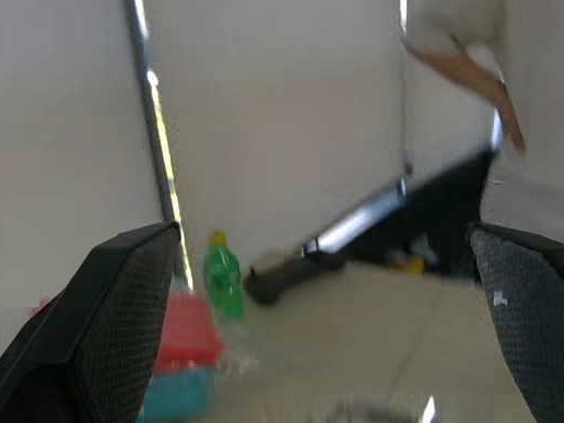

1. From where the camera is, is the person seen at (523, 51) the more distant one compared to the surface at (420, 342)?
yes
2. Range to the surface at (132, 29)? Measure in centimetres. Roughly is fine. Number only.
82
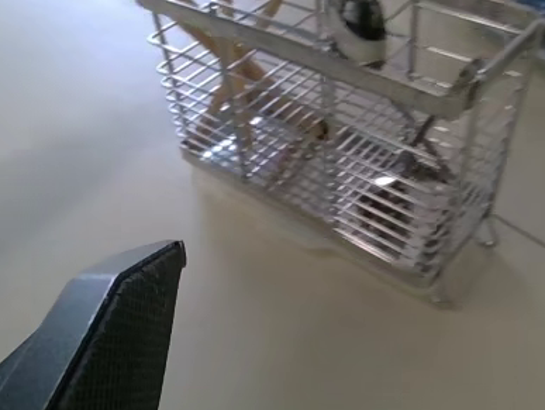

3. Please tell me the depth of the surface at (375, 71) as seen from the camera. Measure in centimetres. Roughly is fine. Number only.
23
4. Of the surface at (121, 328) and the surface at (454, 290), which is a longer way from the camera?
surface at (454, 290)
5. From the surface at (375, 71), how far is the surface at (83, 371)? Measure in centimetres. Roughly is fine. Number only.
19
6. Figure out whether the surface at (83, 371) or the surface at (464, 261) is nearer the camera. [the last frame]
surface at (83, 371)
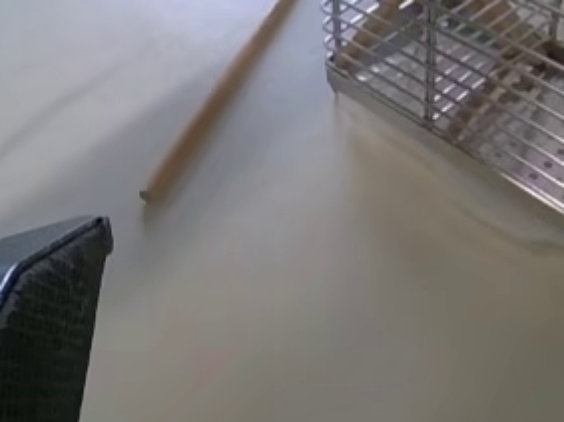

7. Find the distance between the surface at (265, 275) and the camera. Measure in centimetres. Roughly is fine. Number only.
32
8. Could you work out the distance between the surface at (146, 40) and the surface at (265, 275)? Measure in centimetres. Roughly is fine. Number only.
18
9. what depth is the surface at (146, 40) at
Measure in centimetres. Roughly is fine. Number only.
43
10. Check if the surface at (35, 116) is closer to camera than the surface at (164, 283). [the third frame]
no
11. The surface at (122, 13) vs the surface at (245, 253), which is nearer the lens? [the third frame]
surface at (245, 253)
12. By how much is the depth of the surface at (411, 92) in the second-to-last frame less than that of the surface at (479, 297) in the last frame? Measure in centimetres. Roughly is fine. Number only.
8
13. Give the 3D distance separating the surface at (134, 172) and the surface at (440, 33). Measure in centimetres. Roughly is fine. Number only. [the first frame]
75
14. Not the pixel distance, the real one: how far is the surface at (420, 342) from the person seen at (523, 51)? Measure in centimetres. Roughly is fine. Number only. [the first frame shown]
64
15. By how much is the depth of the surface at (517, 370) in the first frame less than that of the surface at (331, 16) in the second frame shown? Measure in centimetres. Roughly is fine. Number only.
16
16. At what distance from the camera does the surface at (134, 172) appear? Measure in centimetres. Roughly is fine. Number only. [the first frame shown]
89
